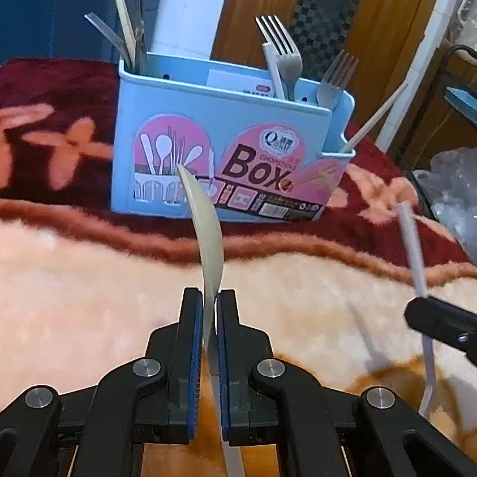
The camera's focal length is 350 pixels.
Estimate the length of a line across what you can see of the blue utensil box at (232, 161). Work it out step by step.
True size ≈ 12.4 cm
Opposite edges: (229, 220), (239, 65)
Size in the image = √((239 − 229)² + (220 − 65)²) = 155 px
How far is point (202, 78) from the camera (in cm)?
25.8
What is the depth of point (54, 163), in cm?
27.7
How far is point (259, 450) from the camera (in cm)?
14.4
